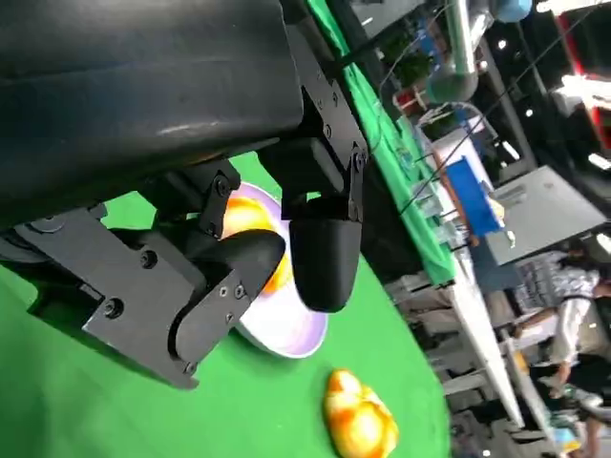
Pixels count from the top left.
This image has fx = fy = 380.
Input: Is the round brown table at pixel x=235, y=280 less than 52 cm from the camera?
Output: I can't see the round brown table here.
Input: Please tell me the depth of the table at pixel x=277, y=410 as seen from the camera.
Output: 33.0 cm
